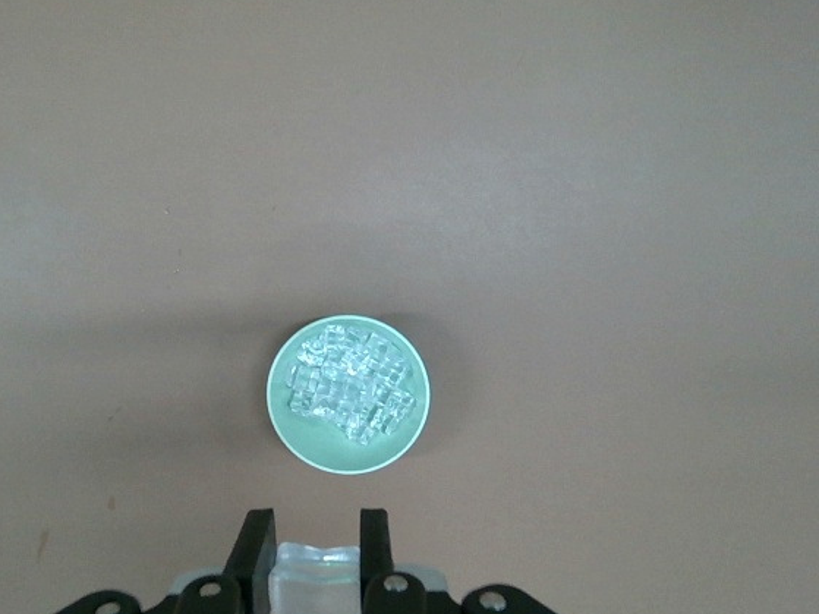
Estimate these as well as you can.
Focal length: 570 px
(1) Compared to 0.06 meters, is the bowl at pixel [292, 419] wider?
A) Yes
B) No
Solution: A
